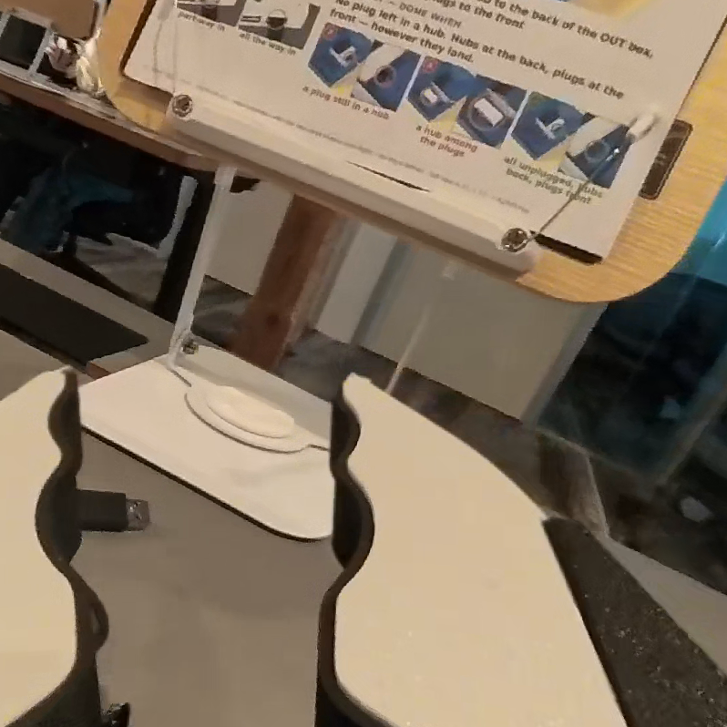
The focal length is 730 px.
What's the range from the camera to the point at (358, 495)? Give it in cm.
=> Its depth is about 9.7 centimeters.
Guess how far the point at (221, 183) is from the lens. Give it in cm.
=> Estimated at 44.9 centimeters.
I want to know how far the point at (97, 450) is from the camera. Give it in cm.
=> It's roughly 35.3 centimeters from the lens.
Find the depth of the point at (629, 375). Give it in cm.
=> It's roughly 391.7 centimeters from the lens.
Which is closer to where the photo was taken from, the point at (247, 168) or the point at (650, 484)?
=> the point at (247, 168)
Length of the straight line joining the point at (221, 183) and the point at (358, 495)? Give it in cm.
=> Somewhere around 38.4 centimeters.
